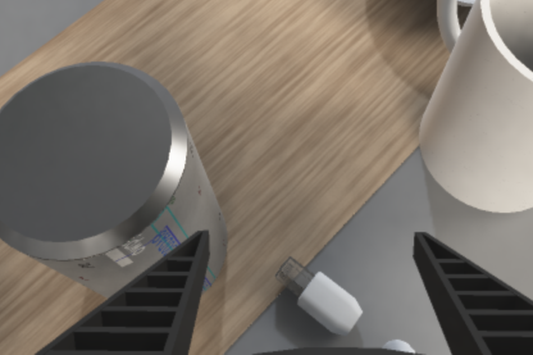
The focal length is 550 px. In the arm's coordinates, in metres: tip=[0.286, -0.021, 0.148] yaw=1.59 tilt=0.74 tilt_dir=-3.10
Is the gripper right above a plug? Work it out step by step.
Plug: at (320, 296)
Where the gripper would land if lowered vertically: (306, 293)
Error right in the picture ~ 0.007 m
Error up in the picture ~ -0.001 m
Picture right, in the arm's axes = (cos(yaw), sin(yaw)) = (cos(1.59), sin(1.59)) = (-0.019, 1.000)
Picture up, in the arm's axes = (-sin(yaw), cos(yaw)) = (-1.000, -0.019)
Move = error right * picture right + error up * picture up = 0.007 * (-0.019, 1.000) + (-0.001) * (-1.000, -0.019) = (0.001, 0.007) m
Target = tip + move = (0.286, -0.021) + (0.001, 0.007) = (0.287, -0.014) m
Length of the move = sqrt(0.001**2 + 0.007**2) = 0.007 m
Lined up (within 0.02 m)? 0.007 < 0.02, so yes
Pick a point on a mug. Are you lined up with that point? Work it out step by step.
Mug: at (492, 98)
Where the gripper would land if lowered vertically: (306, 293)
Error right in the picture ~ 0.068 m
Error up in the picture ~ 0.058 m
Picture right, in the arm's axes = (cos(yaw), sin(yaw)) = (cos(1.59), sin(1.59)) = (-0.019, 1.000)
Picture up, in the arm's axes = (-sin(yaw), cos(yaw)) = (-1.000, -0.019)
Move = error right * picture right + error up * picture up = 0.068 * (-0.019, 1.000) + 0.058 * (-1.000, -0.019) = (-0.059, 0.067) m
Target = tip + move = (0.286, -0.021) + (-0.059, 0.067) = (0.227, 0.046) m
Length of the move = sqrt((-0.059)**2 + 0.067**2) = 0.089 m
Lined up (within 0.02 m)? 0.089 >= 0.02, so no
